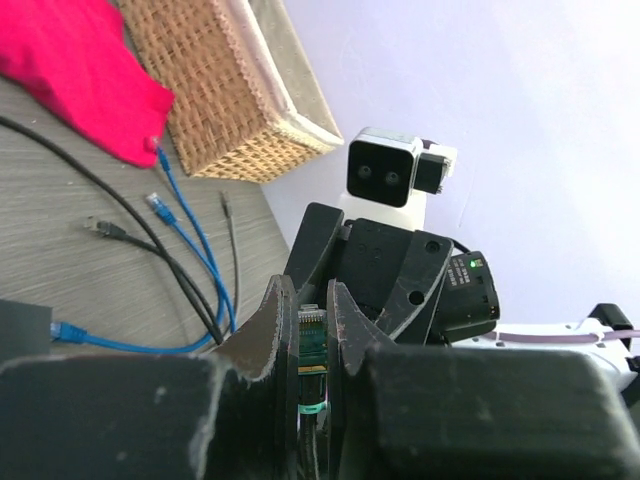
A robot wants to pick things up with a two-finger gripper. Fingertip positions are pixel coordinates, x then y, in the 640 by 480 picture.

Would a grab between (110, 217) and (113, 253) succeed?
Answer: Yes

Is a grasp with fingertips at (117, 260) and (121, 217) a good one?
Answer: Yes

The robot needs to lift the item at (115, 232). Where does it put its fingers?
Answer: [[118, 251], [120, 225]]

